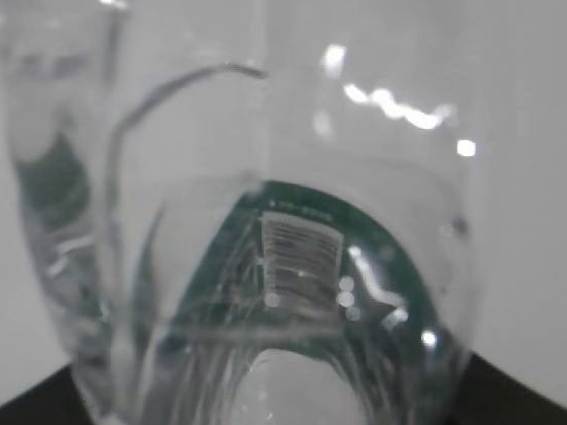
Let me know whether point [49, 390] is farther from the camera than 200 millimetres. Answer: no
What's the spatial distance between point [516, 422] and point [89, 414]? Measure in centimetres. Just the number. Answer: 5.4
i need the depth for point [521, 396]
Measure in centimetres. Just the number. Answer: 7.1
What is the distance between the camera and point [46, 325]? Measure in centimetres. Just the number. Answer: 27.4
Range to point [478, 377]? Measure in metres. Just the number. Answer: 0.076
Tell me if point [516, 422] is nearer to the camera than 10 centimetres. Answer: yes
